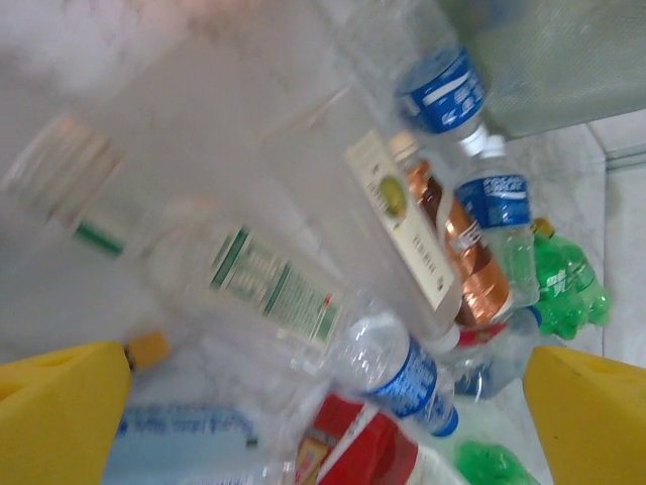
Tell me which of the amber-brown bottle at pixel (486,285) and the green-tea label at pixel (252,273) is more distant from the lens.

The amber-brown bottle.

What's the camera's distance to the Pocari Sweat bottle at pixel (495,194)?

Around 35.6 centimeters.

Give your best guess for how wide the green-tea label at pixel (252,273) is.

Around 2.7 centimeters.

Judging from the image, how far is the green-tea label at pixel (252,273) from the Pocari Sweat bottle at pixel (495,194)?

Around 26.6 centimeters.

